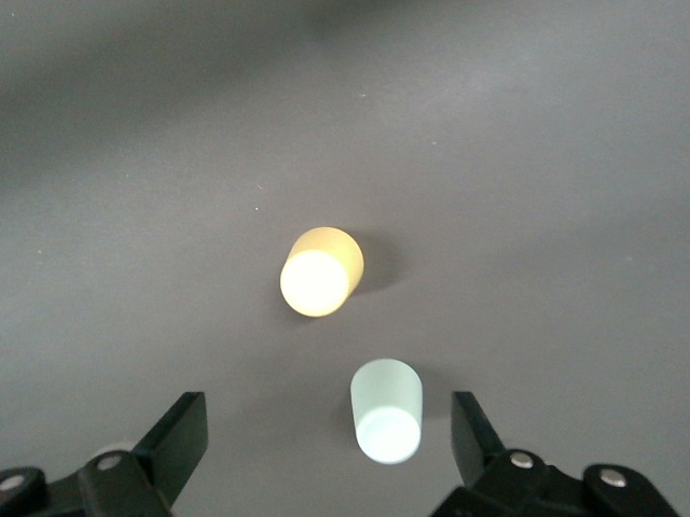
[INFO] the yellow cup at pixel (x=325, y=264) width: 6.2 centimetres
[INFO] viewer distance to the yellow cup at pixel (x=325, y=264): 33.9 centimetres
